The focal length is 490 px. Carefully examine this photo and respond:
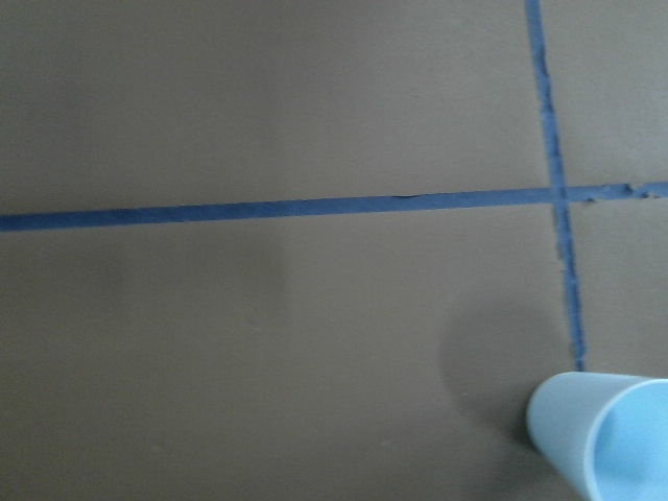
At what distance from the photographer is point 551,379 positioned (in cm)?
29.3

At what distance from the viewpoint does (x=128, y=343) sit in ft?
0.911

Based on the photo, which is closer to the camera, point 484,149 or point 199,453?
point 199,453

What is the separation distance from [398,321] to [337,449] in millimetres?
82

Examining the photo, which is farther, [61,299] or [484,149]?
[484,149]

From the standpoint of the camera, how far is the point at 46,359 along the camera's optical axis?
27.4 cm

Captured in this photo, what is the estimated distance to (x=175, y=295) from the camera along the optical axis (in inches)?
11.03

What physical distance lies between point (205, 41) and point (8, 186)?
14.2cm

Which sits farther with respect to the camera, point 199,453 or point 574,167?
point 574,167

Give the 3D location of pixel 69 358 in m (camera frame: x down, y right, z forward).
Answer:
(0.060, -0.150, 0.275)

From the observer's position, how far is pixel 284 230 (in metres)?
0.287

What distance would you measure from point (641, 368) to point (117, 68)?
0.365 m

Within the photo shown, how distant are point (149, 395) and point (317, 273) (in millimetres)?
118

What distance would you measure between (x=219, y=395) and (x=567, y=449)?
0.623 ft

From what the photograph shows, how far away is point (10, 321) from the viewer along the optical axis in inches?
10.77

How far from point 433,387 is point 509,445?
0.188 feet

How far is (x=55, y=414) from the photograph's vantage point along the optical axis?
27.3 cm

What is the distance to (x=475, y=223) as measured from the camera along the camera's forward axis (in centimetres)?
29.5

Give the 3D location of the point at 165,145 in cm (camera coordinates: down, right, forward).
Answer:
(-6.4, -10.0, 28.6)

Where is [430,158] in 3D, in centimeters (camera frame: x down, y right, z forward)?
(-5.8, 5.9, 29.6)

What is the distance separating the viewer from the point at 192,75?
0.290 metres
